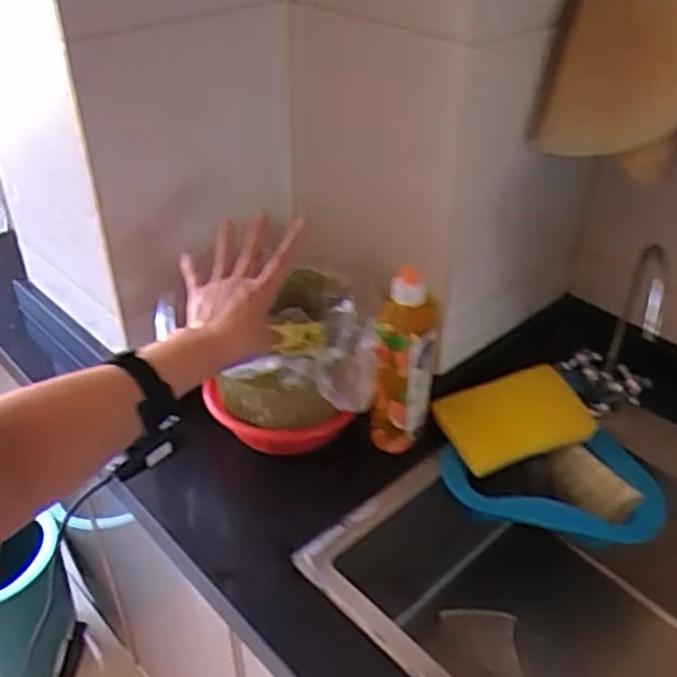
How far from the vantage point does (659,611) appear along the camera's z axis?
86.0cm

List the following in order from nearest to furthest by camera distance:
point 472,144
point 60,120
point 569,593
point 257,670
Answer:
point 60,120
point 472,144
point 569,593
point 257,670

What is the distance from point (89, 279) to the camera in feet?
2.767

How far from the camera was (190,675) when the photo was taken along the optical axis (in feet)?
4.242

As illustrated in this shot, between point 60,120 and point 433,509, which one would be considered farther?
point 433,509

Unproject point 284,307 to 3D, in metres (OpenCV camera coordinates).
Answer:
(-0.062, -0.036, 0.840)

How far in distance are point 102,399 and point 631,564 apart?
0.647 meters

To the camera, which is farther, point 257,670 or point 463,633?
point 257,670

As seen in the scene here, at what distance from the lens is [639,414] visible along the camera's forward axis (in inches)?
32.95

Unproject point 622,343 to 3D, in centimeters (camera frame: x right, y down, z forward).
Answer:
(32.8, 0.6, 85.6)

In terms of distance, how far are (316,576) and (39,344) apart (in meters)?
0.561

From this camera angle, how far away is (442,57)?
0.675 metres

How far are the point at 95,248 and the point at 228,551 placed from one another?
1.199 feet

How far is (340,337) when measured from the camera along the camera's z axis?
2.438 feet

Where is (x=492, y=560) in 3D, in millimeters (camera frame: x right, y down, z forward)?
(190, 274, 916)

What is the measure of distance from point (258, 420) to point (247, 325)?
0.470 ft

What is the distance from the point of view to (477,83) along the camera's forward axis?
0.696 m

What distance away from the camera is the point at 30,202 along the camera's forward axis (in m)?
0.864

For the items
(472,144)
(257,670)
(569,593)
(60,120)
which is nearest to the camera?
(60,120)

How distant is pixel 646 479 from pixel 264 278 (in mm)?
466

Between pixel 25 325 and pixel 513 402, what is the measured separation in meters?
0.676

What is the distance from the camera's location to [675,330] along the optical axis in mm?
919

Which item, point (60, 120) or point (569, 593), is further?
point (569, 593)
